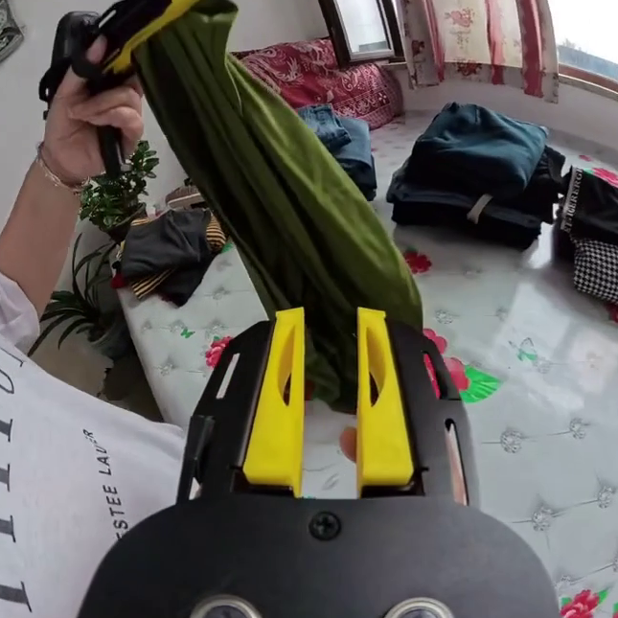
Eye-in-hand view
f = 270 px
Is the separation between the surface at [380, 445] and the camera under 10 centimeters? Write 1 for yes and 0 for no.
1
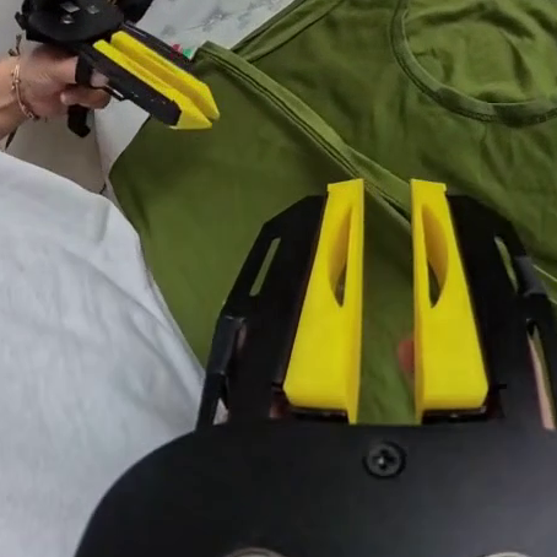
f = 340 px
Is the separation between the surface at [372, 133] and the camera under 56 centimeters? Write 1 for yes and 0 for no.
1
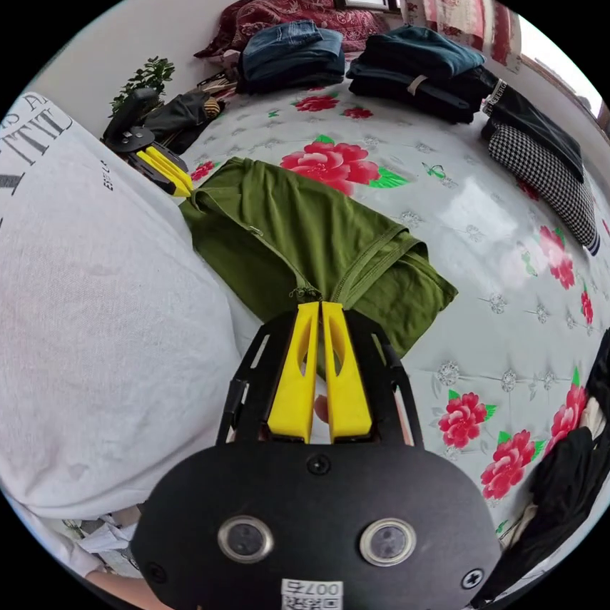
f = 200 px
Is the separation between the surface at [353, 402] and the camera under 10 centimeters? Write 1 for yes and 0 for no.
1
